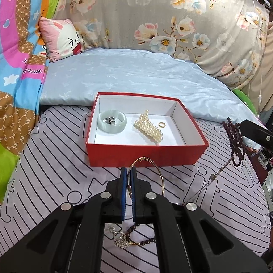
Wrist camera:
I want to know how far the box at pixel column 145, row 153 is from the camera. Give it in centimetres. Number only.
21.5
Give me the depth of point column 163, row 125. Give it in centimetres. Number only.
35.3
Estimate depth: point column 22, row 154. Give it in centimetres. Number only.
20.0
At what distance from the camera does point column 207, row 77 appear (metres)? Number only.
0.886
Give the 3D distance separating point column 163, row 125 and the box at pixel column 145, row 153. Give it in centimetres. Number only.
16.2
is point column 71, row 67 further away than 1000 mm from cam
No.
